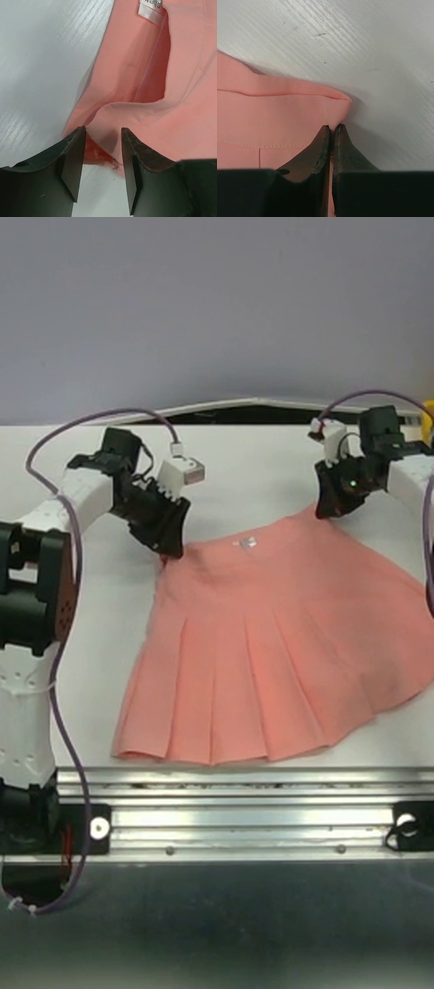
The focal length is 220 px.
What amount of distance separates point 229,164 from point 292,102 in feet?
0.241

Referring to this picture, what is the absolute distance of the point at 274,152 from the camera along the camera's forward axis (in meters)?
0.165

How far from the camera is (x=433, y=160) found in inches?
5.56

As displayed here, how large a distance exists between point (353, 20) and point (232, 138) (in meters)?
0.123

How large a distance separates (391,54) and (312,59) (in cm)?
5.2

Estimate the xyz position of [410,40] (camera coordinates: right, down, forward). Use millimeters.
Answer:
(52, -42, 130)

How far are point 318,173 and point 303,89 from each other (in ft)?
0.288

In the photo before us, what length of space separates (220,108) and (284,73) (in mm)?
57

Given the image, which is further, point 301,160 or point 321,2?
point 321,2

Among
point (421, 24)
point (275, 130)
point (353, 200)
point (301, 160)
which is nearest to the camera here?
point (353, 200)

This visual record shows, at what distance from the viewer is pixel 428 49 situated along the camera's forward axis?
12.9 cm

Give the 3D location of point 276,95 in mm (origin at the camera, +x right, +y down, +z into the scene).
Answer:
(-34, -9, 158)

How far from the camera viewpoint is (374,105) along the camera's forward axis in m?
0.144

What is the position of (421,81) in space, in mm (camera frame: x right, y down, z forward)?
(60, -17, 133)

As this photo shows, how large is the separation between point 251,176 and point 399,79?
121 mm

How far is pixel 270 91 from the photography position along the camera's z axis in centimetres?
15.8

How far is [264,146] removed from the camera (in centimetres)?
16.6

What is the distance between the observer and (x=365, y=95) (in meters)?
0.145

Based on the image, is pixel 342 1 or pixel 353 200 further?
pixel 342 1

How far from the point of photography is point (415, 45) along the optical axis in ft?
0.427

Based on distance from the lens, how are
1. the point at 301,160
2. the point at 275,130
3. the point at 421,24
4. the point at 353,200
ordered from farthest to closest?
the point at 275,130 → the point at 421,24 → the point at 301,160 → the point at 353,200

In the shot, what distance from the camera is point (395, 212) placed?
0.030 m

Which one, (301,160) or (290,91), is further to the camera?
(290,91)
